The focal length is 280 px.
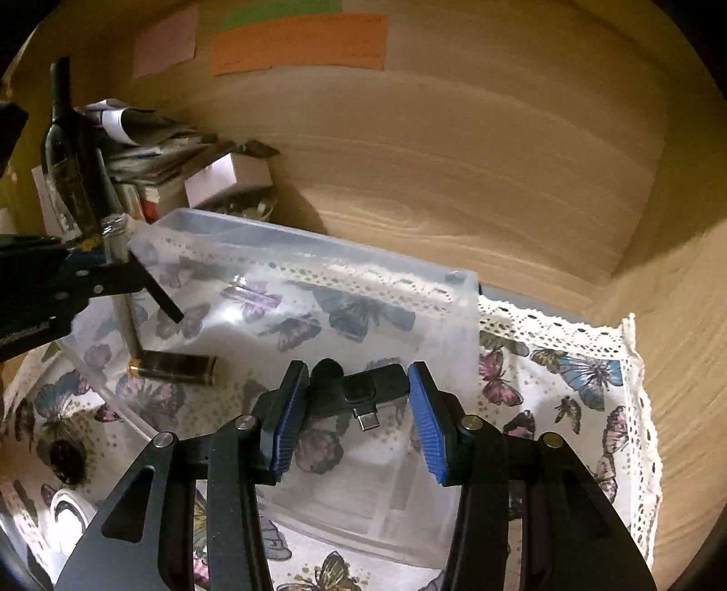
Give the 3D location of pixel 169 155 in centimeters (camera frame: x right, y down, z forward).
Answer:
(-18.7, -14.6, 20.5)

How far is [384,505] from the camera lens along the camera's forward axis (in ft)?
0.419

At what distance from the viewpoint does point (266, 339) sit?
0.683 feet

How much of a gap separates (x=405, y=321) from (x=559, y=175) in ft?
0.711

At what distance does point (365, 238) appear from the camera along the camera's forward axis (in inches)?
12.68

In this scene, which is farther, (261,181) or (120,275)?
(261,181)

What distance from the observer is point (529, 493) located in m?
0.051

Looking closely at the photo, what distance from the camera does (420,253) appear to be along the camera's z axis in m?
0.313

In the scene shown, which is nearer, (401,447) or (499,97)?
(401,447)

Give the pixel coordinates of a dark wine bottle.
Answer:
(73, 164)

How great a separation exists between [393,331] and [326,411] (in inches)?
5.04

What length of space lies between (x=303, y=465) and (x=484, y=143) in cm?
29.8

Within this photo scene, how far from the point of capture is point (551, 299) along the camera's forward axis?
291 millimetres

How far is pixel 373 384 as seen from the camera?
0.378ft

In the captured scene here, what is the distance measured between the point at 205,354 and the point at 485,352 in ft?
0.740

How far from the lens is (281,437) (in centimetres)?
7.1

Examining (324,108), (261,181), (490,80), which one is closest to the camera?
(490,80)

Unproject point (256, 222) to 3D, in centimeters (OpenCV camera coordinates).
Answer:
(-7.5, -5.9, 19.5)

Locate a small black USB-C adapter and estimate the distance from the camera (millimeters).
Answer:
[364, 393], 111 millimeters
